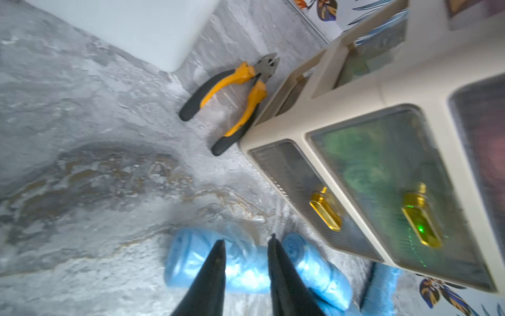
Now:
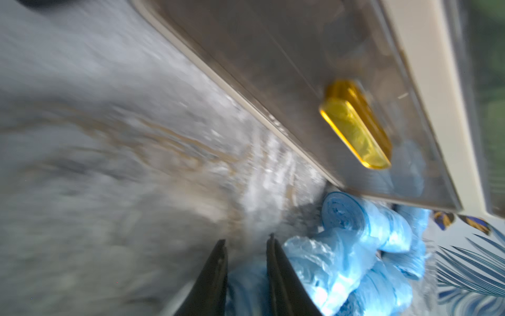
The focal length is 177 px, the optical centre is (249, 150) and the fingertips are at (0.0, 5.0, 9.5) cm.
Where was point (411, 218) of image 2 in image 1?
[383, 279]
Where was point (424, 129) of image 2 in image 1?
[350, 219]
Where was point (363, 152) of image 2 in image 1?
[329, 222]
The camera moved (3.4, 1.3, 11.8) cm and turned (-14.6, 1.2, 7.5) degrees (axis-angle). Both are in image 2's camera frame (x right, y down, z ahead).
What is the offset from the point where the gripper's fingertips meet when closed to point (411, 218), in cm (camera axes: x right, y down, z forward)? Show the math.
Match in image 1: (383, 279)
Lens distortion: small
Corrected for the turn = (383, 279) rotated by (14.6, -1.2, -7.5) degrees = (372, 204)
Parallax in x = 372 - 411 = -39 px
Pixels from centre = 372 - 249 = 123 px
Depth = (focal length · move right - pixels from centre · move ahead) / parallax = (177 · 3.4 - 123 · 11.8) / (-39) = (601.8 - 1451.4) / (-39) = -849.6 / (-39) = 21.8 cm
Right of the camera ≈ 20.2 cm
Down from the camera ≈ 7.8 cm
From the fingertips = (right, down, depth) - fingertips = (20.2, 7.8, 21.8) - (0.0, 5.0, 9.5) = (20.2, 2.8, 12.3) cm
Between the fingers? no
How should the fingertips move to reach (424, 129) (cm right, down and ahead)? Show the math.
Match in image 1: (350, 219)
Lens distortion: small
Corrected for the turn = (350, 219) rotated by (14.6, -1.2, -7.5) degrees = (345, 158)
Parallax in x = 345 - 424 = -79 px
Pixels from centre = 345 - 249 = 96 px
Depth = (focal length · move right - pixels from centre · move ahead) / parallax = (177 · 3.4 - 96 · 11.8) / (-79) = (601.8 - 1132.8) / (-79) = -531 / (-79) = 6.7 cm
Right of the camera = (x - centre x) · depth / focal length = (424 - 249) · 6.7 / 177 = 6.6 cm
Down from the camera = (y - centre y) · depth / focal length = (129 - 150) · 6.7 / 177 = -0.8 cm
From the fingertips = (right, down, depth) - fingertips = (6.6, -0.8, 6.7) - (0.0, 5.0, 9.5) = (6.6, -5.8, -2.8) cm
Between the fingers? no
